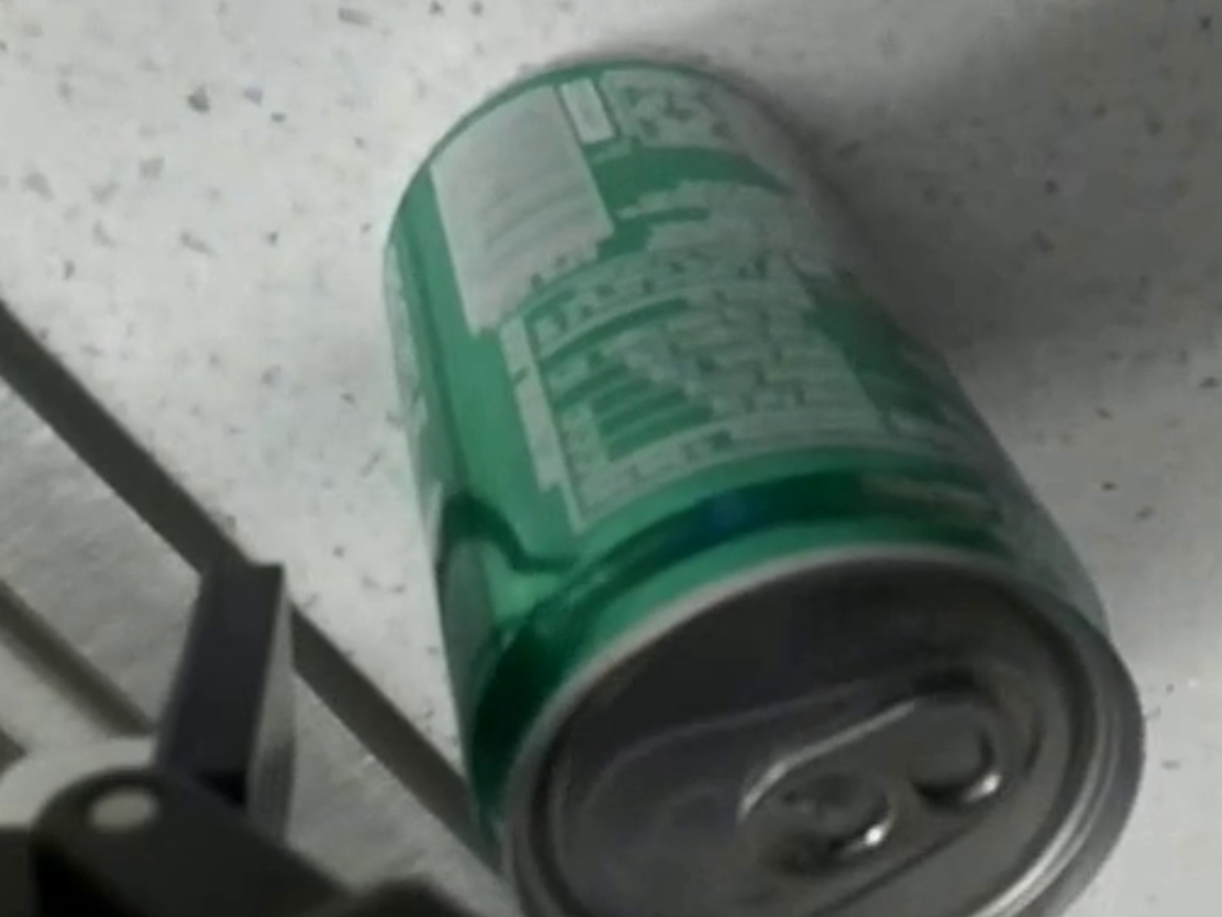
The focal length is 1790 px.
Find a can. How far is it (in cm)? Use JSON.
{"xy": [802, 720], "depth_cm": 14.7}
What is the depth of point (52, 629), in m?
0.27
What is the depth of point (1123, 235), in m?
0.25
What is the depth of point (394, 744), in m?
0.29
